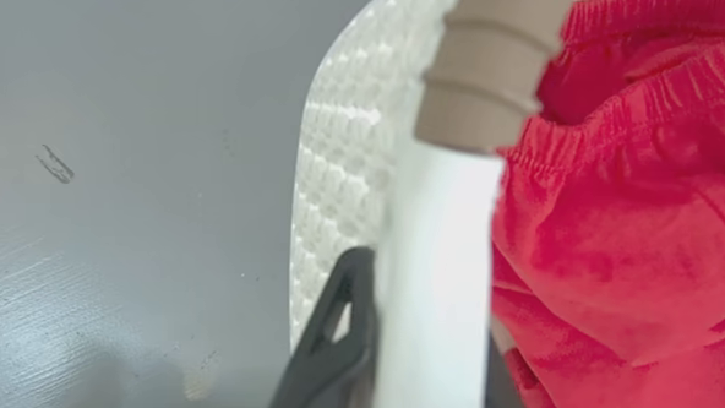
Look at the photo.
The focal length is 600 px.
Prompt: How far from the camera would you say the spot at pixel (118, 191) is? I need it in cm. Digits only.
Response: 36.5

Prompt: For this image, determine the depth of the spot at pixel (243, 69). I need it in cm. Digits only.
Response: 35.3

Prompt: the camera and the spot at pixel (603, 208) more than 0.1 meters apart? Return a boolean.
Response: true

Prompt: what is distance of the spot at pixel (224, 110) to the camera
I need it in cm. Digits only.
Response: 35.8

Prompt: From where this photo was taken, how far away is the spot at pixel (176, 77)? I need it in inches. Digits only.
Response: 13.7

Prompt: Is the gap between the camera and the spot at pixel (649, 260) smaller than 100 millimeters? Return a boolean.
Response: false

